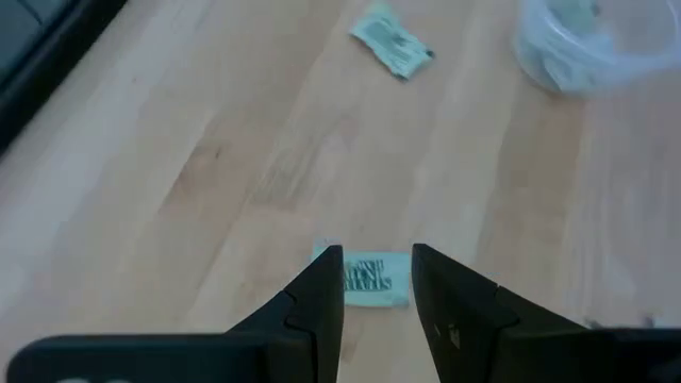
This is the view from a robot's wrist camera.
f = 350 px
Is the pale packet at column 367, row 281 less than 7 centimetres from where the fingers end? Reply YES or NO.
NO
